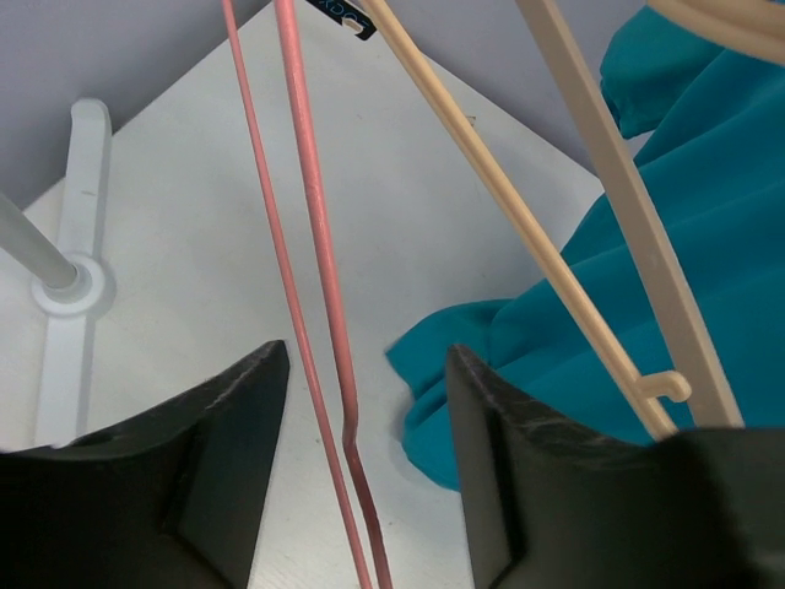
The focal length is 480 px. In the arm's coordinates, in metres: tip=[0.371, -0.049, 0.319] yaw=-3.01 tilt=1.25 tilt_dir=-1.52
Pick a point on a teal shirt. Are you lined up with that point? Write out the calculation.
Teal shirt: pixel (724, 160)
Where the gripper would land if lowered straight down: (296, 432)
Gap right in the picture ~ 0.210 m
Gap up in the picture ~ 0.133 m
Picture right, in the arm's axes = (cos(yaw), sin(yaw)) = (cos(-3.01), sin(-3.01)) = (-0.991, -0.131)
Picture up, in the arm's axes = (-sin(yaw), cos(yaw)) = (0.131, -0.991)
Move = gap right * picture right + gap up * picture up = 0.210 * (-0.991, -0.131) + 0.133 * (0.131, -0.991) = (-0.191, -0.159) m
Target = tip + move = (0.371, -0.049) + (-0.191, -0.159) = (0.180, -0.208) m
Length of the move = sqrt((-0.191)**2 + (-0.159)**2) = 0.249 m
Lined up (within 0.02 m)? 0.249 >= 0.02, so no
